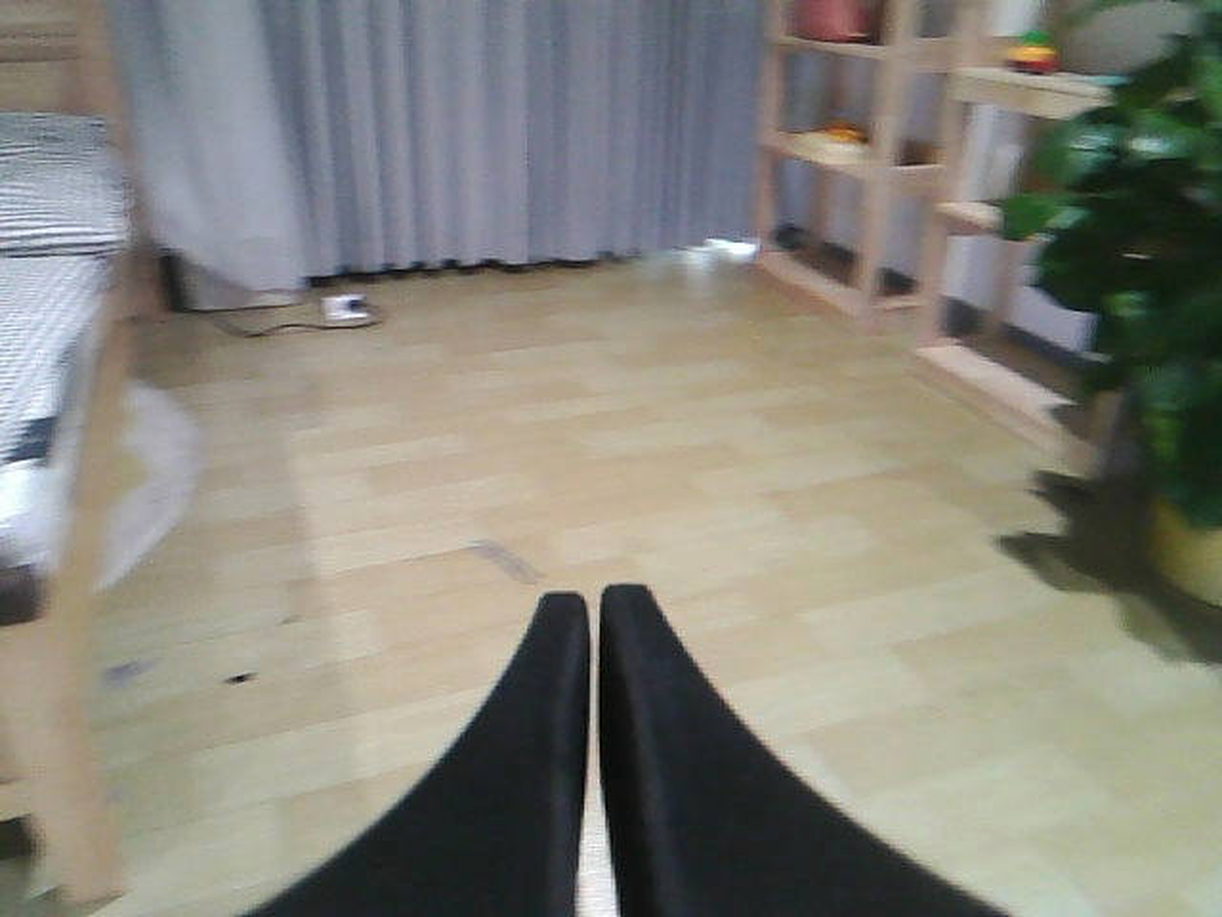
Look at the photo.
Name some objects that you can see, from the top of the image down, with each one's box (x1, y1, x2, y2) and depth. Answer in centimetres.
- green potted plant: [1004, 0, 1222, 604], 161.1 cm
- wooden bed: [0, 0, 158, 902], 244.8 cm
- gray curtain: [111, 0, 764, 287], 293.1 cm
- small colorful toy: [1006, 31, 1058, 75], 229.7 cm
- wooden shelf: [773, 34, 897, 59], 291.7 cm
- wooden shelf: [903, 36, 955, 73], 251.7 cm
- wooden shelf: [951, 67, 1111, 120], 217.2 cm
- striped bedding: [0, 113, 130, 256], 188.6 cm
- wooden shelf: [764, 132, 943, 193], 266.5 cm
- wooden shelf: [756, 248, 920, 317], 318.5 cm
- white power strip: [321, 294, 372, 325], 292.5 cm
- wooden shelf: [915, 342, 1094, 470], 240.5 cm

